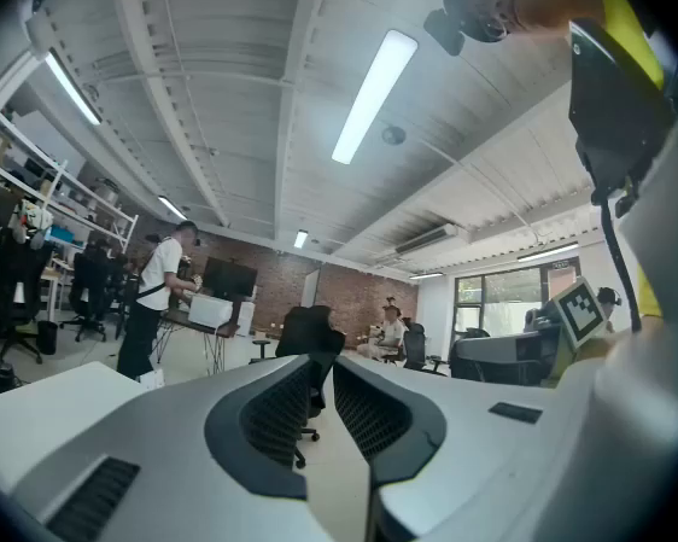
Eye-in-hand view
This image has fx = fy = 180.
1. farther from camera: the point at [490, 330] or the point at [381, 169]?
The point at [490, 330].
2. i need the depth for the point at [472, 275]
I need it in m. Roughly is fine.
4.7 meters.
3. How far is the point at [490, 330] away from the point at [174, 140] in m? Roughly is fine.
7.3 meters.
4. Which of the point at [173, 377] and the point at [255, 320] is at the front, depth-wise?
The point at [173, 377].
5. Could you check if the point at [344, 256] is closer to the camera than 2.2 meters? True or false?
False.
